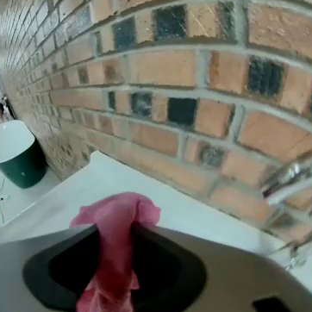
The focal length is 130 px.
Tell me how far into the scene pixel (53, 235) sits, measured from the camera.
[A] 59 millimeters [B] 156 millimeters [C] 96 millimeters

A

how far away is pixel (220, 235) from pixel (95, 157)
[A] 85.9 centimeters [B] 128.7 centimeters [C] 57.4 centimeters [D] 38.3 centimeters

D

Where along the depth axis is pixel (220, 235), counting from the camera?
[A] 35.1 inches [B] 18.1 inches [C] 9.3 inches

C

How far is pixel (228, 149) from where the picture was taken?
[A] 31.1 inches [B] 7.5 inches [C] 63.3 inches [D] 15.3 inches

B

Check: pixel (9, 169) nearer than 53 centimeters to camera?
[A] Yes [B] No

B

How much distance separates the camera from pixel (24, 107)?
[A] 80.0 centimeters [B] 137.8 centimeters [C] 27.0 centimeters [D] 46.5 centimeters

A

